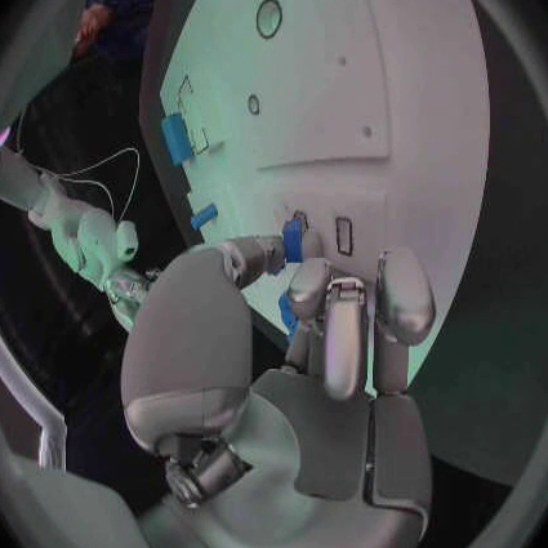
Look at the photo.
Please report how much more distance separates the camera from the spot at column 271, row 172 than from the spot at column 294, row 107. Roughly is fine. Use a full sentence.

Depth-wise, the spot at column 271, row 172 exceeds the spot at column 294, row 107 by 2 inches.

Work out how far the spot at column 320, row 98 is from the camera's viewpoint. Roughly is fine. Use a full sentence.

The spot at column 320, row 98 has a depth from the camera of 3 inches.

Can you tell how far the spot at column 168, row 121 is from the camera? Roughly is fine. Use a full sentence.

Looking through the camera, the spot at column 168, row 121 is about 7 inches away.

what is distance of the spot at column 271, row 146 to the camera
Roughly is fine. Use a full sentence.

Looking through the camera, the spot at column 271, row 146 is about 5 inches away.

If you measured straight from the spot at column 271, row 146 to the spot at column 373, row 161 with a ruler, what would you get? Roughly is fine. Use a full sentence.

In the real scene, the spot at column 271, row 146 and the spot at column 373, row 161 are separated by 3 inches, point to point.

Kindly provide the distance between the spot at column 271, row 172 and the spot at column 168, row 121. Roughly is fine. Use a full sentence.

The 3D distance between the spot at column 271, row 172 and the spot at column 168, row 121 comes to 7 inches.

